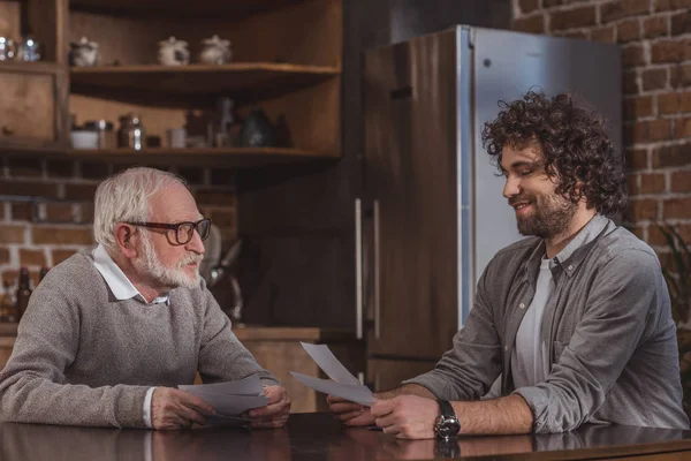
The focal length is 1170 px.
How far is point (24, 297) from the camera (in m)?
4.367
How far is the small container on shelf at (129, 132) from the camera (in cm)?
462.5
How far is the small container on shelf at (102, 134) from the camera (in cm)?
457.8
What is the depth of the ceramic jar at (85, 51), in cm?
451.6
